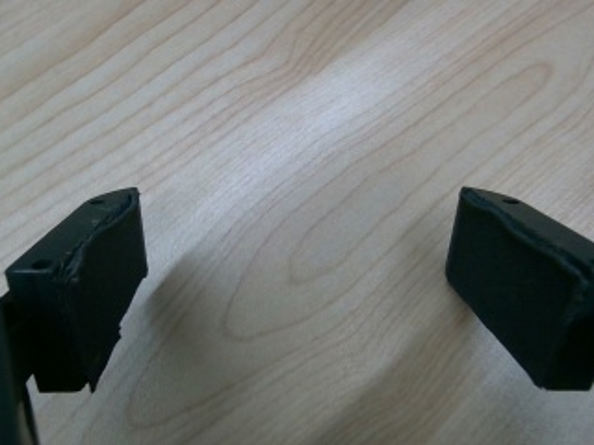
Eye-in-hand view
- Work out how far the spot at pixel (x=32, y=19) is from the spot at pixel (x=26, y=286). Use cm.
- 13.1 cm
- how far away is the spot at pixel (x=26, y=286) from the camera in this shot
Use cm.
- 6.1 cm
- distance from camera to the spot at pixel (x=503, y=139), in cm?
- 12.6 cm
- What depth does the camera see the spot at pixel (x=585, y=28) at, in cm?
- 14.1 cm
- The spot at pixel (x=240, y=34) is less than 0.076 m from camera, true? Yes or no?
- no
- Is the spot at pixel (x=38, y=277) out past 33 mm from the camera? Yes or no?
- yes
